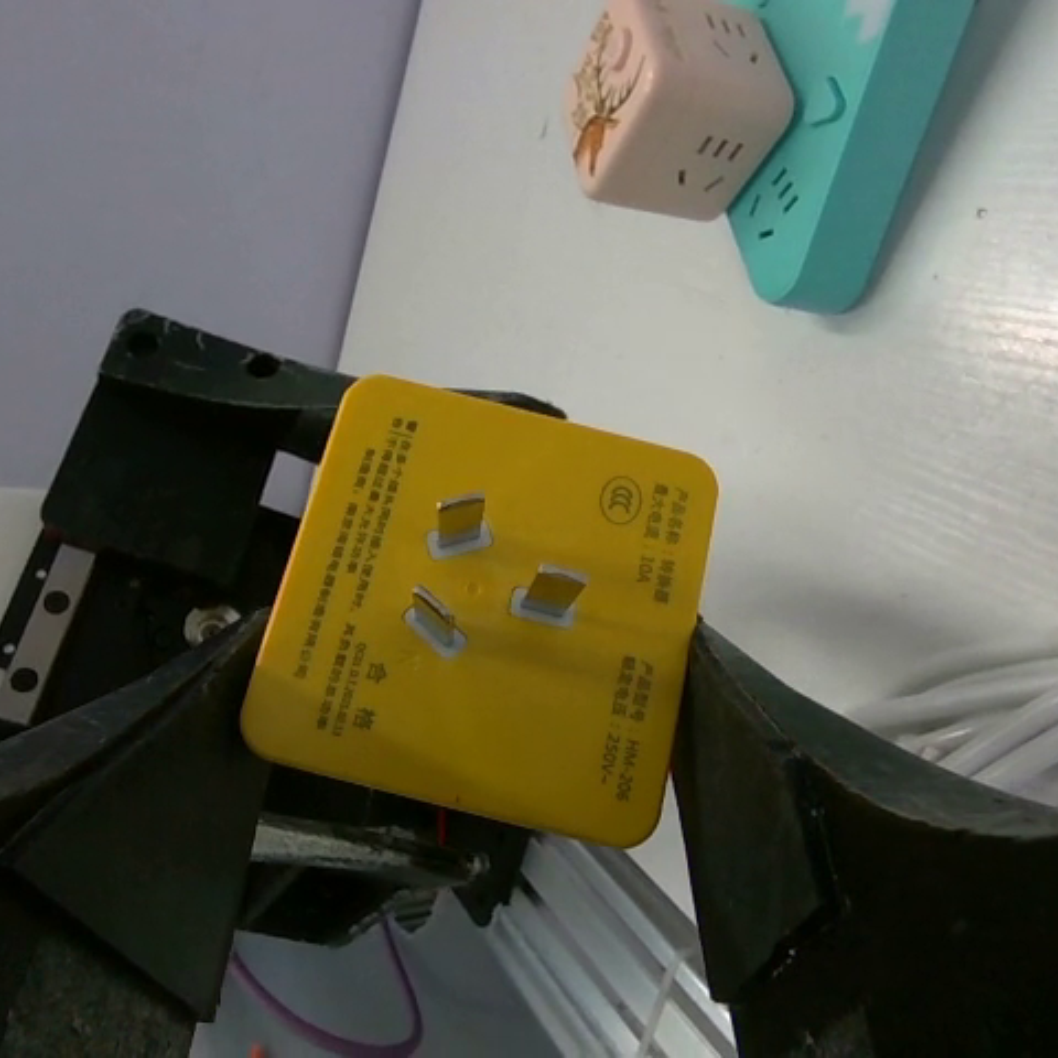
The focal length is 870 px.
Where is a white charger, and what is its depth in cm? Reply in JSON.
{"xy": [677, 87], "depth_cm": 27.3}
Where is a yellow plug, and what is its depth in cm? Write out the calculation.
Location: (477, 638)
Edges: (291, 558), (684, 660)
Span in the image = √((684 - 291)² + (660 - 558)²) = 406 px
Physical span ≈ 5.8 cm
Distance = focal length × physical span / span in the image = 870 × 5.8 / 406 = 12.4 cm
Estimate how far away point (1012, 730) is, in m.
0.22
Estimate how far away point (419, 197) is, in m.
0.62
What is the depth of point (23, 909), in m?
0.07
